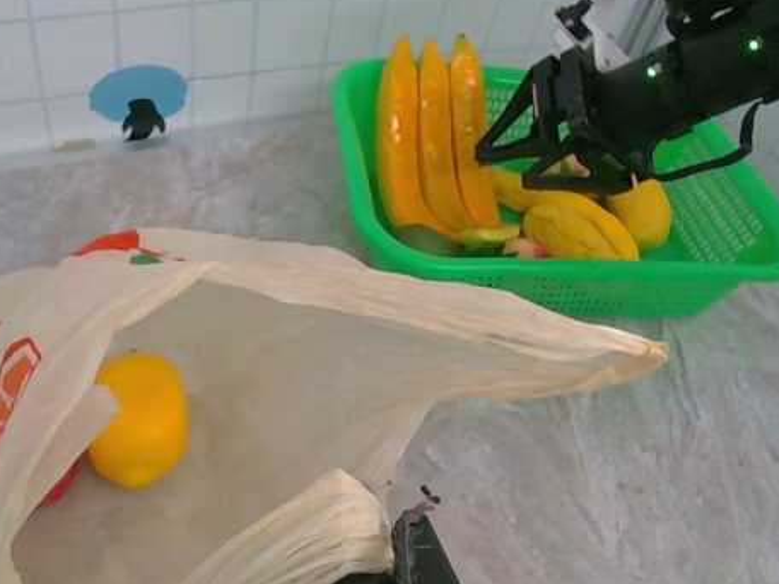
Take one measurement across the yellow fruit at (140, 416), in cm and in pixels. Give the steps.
Physical size ≈ 8.0 cm
Edge pixels: (133, 486), (148, 354)
Size in pixels = √((148 - 133)² + (486 - 354)²) = 133 px
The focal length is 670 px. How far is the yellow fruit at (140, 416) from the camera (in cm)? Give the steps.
Depth = focal length × physical size / size in pixels = 670 × 8.0 / 133 = 40.3 cm
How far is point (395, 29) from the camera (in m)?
0.707
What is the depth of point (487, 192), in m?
0.599
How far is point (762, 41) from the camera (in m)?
0.367
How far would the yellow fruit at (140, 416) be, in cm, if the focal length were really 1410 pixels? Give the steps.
Depth = focal length × physical size / size in pixels = 1410 × 8.0 / 133 = 84.8 cm
